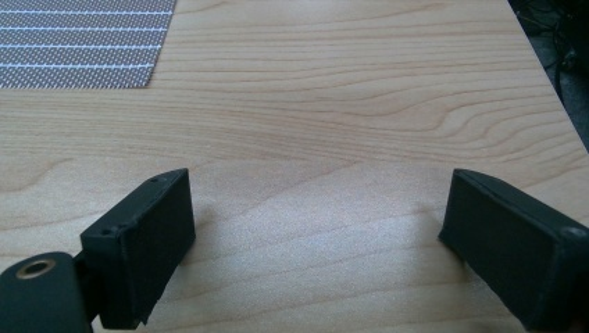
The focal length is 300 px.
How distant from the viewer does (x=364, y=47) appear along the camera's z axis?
0.467 feet

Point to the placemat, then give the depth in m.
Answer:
[84,47], 0.142 m

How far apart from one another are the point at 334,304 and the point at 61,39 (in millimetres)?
170

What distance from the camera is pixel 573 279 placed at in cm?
5.6

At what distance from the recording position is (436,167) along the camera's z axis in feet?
0.370

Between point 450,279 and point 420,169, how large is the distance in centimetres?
3.9

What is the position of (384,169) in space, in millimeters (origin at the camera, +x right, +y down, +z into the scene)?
(33, 1, 112)

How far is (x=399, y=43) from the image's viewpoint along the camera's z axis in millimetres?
144

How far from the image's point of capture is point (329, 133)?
119mm

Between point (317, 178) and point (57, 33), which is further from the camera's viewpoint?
point (57, 33)

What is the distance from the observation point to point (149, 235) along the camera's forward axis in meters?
0.066

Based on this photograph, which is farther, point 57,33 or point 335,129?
point 57,33

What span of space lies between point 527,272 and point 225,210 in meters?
0.084

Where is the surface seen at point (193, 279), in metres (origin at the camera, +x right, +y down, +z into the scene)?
(-0.031, 0.035, 0.094)

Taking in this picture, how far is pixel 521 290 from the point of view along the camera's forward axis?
0.063 meters

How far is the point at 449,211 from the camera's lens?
8.5 cm

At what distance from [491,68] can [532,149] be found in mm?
43

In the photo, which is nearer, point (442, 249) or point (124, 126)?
point (442, 249)
